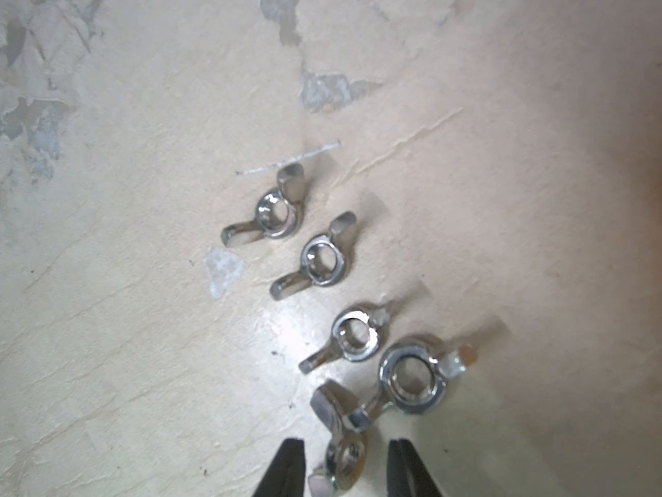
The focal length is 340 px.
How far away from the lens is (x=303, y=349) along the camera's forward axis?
0.120 m

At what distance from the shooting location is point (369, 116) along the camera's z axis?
117 mm

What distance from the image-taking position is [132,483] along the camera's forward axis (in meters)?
0.142

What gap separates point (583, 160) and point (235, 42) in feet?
0.410

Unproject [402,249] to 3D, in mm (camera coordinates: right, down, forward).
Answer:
(23, 1, 111)

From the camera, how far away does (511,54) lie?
0.105 m

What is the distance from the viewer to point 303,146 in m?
0.124

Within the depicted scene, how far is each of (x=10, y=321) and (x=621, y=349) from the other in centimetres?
24.6

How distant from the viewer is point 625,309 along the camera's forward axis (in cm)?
9.1

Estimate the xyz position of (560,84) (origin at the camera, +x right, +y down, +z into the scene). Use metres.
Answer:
(0.067, -0.044, 0.101)

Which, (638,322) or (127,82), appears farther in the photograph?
(127,82)

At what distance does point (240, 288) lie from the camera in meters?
0.130

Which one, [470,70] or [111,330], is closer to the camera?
[470,70]

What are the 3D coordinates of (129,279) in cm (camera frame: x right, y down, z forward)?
(-8.4, 1.2, 14.8)

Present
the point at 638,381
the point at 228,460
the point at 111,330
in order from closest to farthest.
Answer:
1. the point at 638,381
2. the point at 228,460
3. the point at 111,330

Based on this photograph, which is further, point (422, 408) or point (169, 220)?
point (169, 220)

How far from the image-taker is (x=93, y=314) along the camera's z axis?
15.3cm

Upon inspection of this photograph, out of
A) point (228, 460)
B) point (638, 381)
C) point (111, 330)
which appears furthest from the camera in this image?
point (111, 330)

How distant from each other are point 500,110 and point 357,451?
0.358 ft

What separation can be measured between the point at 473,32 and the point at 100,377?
188mm

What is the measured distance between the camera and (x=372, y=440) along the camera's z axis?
0.110 metres

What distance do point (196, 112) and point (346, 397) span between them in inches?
4.51

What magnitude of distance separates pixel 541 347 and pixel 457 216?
0.042 metres
